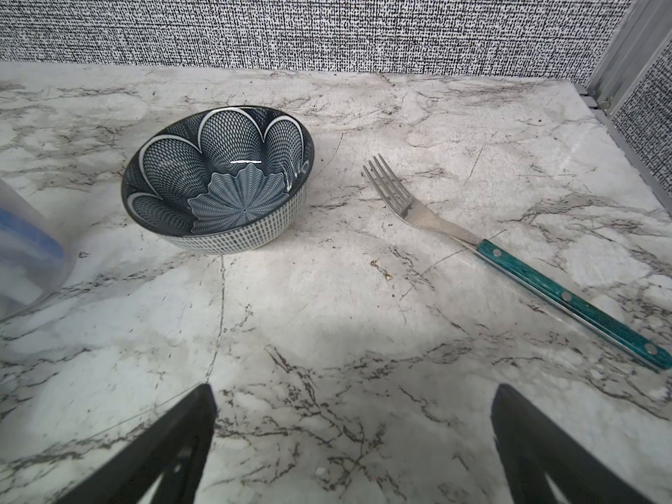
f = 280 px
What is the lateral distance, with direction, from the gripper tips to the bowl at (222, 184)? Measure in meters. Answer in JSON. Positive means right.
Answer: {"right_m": -0.105}
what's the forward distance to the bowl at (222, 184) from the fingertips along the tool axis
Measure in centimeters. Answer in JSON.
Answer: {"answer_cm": 15.3}
